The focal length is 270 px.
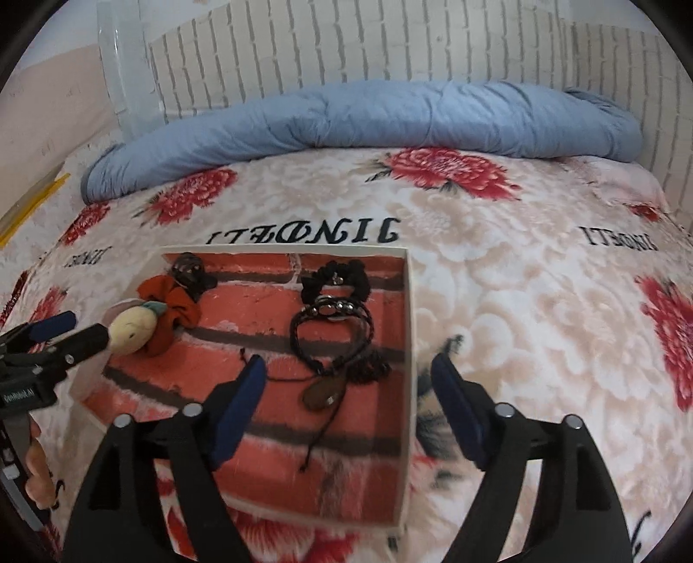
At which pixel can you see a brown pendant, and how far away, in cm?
[322, 392], 18.5 cm

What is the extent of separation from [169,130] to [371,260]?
847mm

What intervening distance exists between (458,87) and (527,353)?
2.322 ft

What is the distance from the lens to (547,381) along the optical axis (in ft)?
0.544

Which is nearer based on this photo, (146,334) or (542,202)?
(146,334)

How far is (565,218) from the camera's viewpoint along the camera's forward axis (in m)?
0.325

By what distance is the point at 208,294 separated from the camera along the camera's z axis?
274 mm

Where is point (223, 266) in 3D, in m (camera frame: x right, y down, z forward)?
(-0.152, -0.021, 0.301)

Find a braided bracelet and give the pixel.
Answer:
(333, 315)

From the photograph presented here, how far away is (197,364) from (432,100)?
0.693 metres

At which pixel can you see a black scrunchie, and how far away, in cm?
(335, 279), 25.7 cm

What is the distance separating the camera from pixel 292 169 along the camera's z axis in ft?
1.659

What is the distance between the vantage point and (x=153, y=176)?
1.949ft

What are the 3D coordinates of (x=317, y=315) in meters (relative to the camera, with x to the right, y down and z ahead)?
(-0.027, 0.027, 0.233)

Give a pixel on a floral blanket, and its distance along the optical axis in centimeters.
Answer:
(497,269), 25.6 centimeters

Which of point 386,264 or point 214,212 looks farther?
point 214,212

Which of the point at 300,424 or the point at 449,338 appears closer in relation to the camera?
the point at 300,424

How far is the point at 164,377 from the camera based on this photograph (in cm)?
19.9

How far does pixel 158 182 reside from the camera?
1.997 feet

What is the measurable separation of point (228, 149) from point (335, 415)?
658 millimetres

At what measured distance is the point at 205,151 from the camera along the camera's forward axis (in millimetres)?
568
